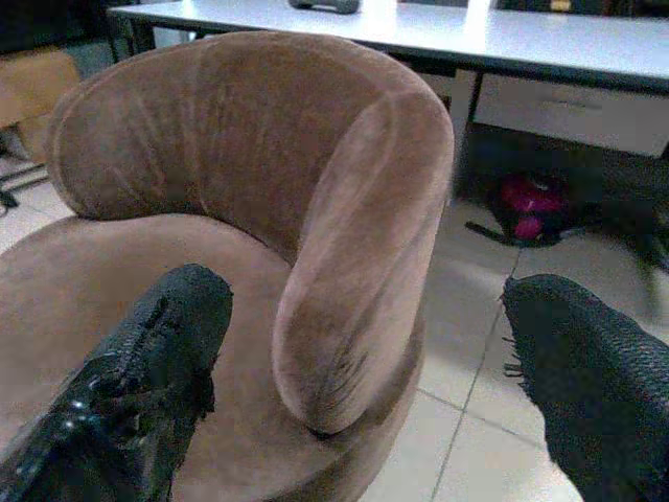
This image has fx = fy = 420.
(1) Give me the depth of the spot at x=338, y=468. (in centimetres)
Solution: 51.5 centimetres
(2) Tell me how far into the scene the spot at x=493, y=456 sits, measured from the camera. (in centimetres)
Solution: 86.5 centimetres
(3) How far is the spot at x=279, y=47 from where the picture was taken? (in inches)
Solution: 30.0 inches
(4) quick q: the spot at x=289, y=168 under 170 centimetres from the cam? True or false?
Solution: true
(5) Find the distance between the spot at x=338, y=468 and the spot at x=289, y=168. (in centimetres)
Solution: 45.4 centimetres
